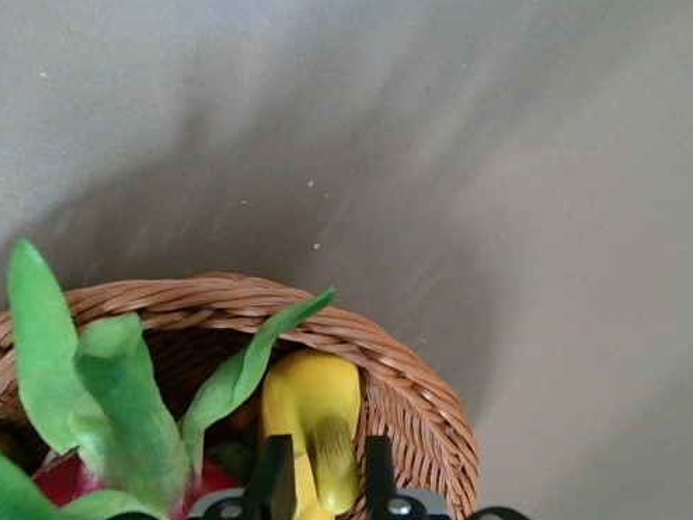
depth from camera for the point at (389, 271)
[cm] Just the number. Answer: 25.8
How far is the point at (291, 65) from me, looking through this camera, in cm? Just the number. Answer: 21.1
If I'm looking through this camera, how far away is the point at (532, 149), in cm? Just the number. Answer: 24.2
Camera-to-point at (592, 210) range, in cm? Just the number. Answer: 26.1
